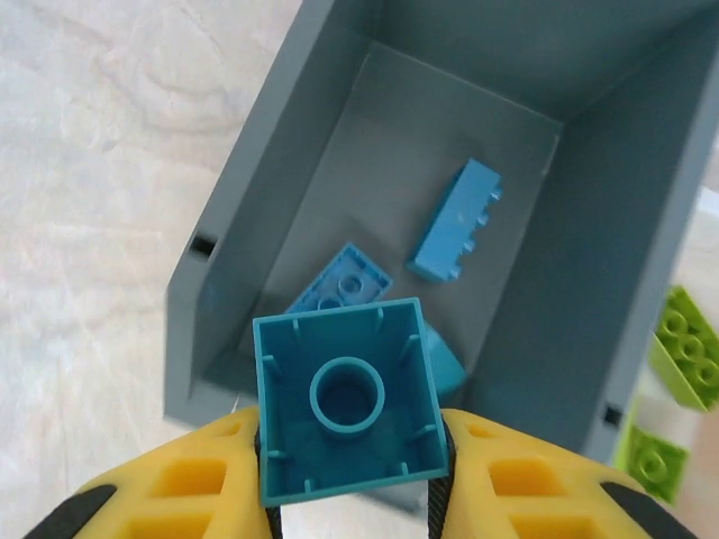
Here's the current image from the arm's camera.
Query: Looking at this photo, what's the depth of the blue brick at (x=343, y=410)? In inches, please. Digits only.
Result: 3.6
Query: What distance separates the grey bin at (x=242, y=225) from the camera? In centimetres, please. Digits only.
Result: 15.3
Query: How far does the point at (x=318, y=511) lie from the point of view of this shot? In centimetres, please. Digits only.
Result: 24.2
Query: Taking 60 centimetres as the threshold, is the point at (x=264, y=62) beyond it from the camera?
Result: No.
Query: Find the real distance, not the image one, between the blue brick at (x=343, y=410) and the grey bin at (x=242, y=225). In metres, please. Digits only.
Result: 0.084
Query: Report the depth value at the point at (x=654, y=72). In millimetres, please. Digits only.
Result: 190
